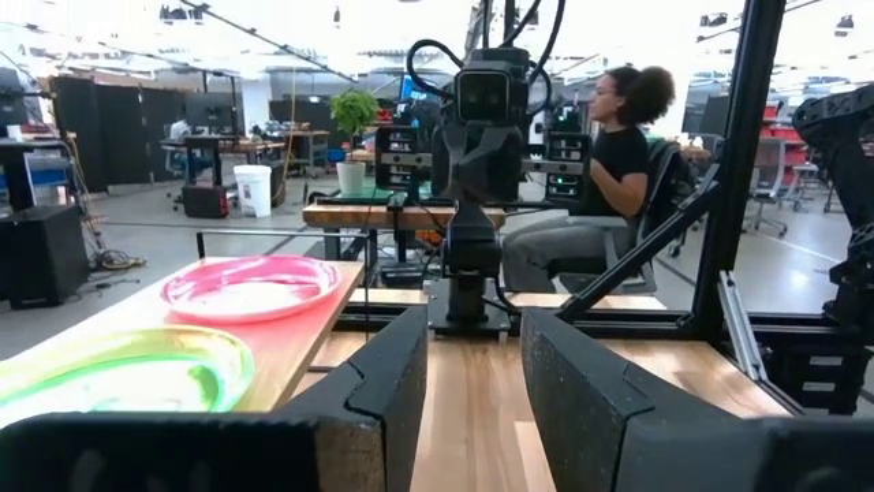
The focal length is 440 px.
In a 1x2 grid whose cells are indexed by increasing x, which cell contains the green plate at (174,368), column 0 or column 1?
column 0
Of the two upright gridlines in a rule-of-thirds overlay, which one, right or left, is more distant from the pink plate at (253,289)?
right
